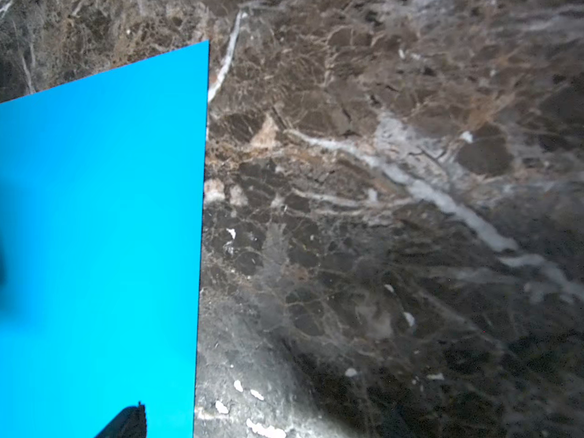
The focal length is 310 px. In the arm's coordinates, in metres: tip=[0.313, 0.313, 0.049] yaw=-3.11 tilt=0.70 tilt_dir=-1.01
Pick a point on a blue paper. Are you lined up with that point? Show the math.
Blue paper: at (75, 338)
Spot straight below the gripper: (295, 386)
Offset right in the image ≈ -0.129 m
Offset up in the image ≈ 0.010 m
Image right, in the arm's axes = (cos(yaw), sin(yaw)) = (cos(-3.11), sin(-3.11)) = (-1.000, -0.032)
Image up, in the arm's axes = (-sin(yaw), cos(yaw)) = (0.032, -1.000)
Move = offset right * image right + offset up * image up = -0.129 * (-1.000, -0.032) + 0.010 * (0.032, -1.000) = (0.129, -0.006) m
Goal = tip + move = (0.313, 0.313) + (0.129, -0.006) = (0.442, 0.307) m
Distance to move = sqrt(0.129^2 + (-0.006)^2) = 0.129 m
Lined up (within 0.02 m)? 0.129 >= 0.02, so no
